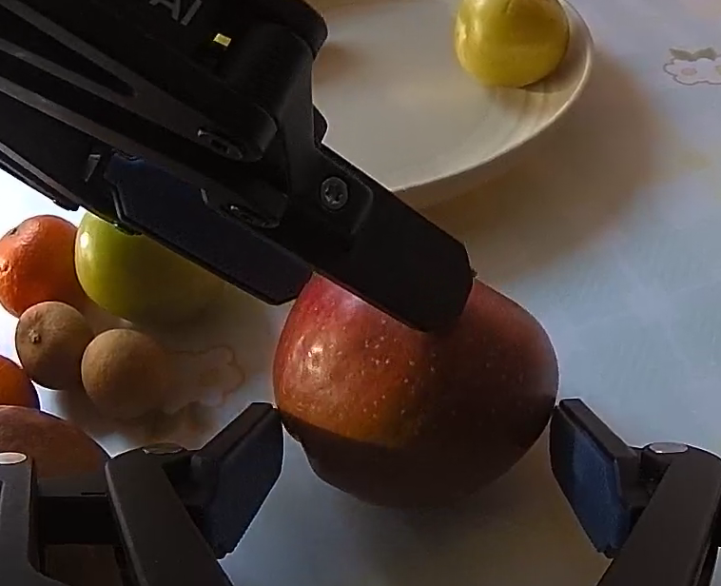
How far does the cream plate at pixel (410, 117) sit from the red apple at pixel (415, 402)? 18.3 centimetres
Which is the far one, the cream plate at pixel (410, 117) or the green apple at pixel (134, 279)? the cream plate
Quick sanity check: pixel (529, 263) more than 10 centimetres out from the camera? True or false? true
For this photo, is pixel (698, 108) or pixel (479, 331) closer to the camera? pixel (479, 331)
